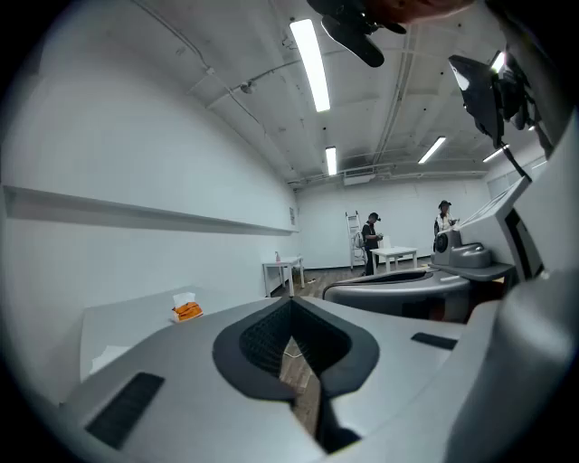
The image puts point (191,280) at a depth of 1.25 m.
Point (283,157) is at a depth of 2.93 m.
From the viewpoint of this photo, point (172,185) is 1.03 m away.
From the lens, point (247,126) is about 2.00 m away.
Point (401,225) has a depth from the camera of 4.16 m.
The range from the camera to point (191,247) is 1.33 m.
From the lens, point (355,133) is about 2.75 m away.
